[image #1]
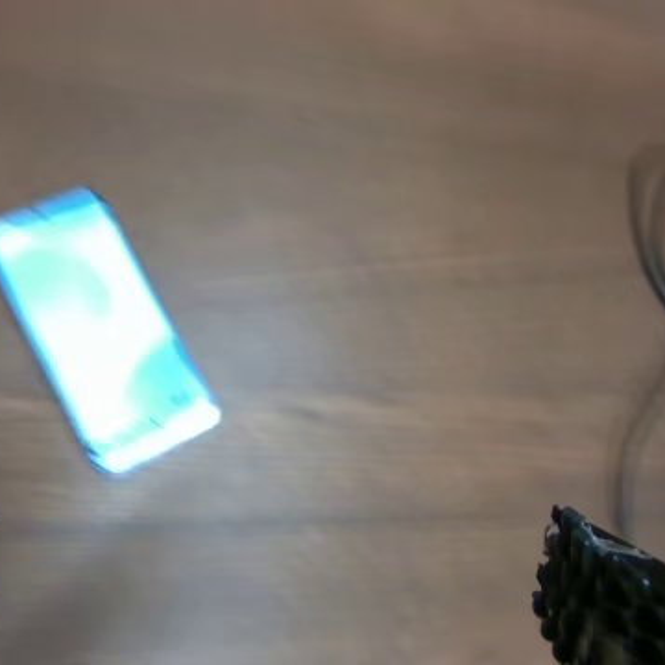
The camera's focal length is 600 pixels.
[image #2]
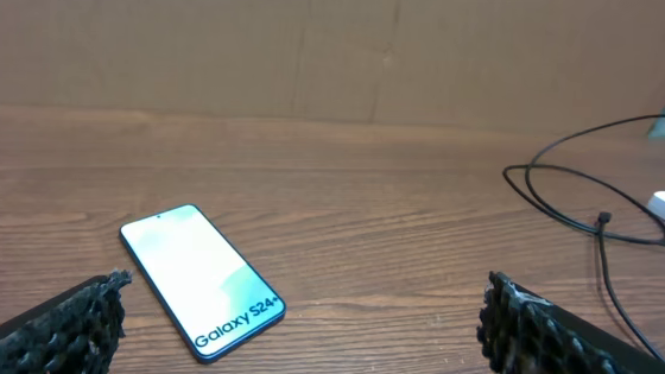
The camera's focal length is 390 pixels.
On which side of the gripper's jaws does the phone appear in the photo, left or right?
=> left
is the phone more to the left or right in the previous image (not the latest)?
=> left
